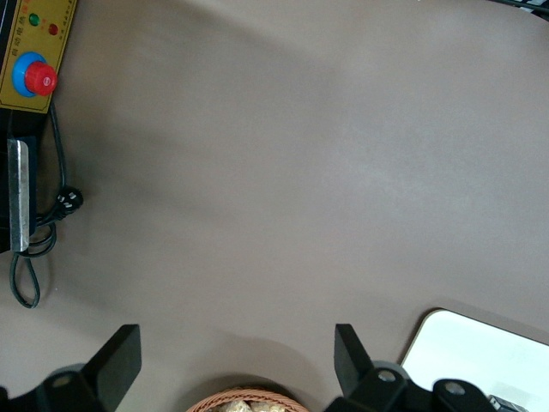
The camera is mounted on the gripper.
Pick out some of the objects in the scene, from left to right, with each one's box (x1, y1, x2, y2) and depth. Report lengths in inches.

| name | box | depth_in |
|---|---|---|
| yellow control box | [0, 0, 76, 113] | 16.7 |
| black power cord | [9, 101, 83, 308] | 19.5 |
| brown wicker basket | [187, 388, 309, 412] | 20.7 |

